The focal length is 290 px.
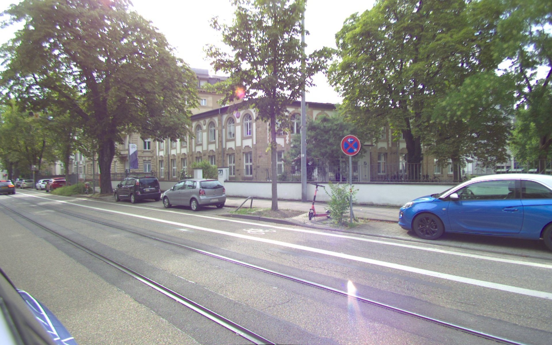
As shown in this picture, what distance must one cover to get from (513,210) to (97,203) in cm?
2034

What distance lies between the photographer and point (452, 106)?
49.5ft

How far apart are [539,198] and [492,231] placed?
39.9 inches

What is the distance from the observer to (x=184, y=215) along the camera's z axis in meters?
11.7

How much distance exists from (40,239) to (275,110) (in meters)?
7.90

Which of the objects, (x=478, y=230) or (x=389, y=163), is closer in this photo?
(x=478, y=230)

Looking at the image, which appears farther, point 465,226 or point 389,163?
point 389,163

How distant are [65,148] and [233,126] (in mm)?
19015

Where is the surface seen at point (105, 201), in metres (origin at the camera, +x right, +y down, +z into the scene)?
(-11.91, 2.05, 20.55)

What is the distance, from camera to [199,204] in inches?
502

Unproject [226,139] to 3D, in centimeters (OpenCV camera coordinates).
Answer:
(-451, -310, 2880)

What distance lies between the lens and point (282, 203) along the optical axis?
1417cm

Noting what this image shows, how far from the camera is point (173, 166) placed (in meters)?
36.2

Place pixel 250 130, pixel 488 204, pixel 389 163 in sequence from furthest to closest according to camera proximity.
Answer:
pixel 389 163 → pixel 250 130 → pixel 488 204

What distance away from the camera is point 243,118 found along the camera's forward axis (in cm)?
2711

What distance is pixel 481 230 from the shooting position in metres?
6.02

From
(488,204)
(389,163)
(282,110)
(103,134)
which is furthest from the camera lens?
(389,163)

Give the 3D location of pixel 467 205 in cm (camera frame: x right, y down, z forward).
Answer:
(423, 72, 620)

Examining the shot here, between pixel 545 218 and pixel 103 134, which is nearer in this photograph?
pixel 545 218

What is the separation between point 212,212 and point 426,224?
28.2ft

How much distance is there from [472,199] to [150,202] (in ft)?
55.4

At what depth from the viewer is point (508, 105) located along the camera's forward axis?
13.9m

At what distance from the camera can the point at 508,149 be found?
15392mm
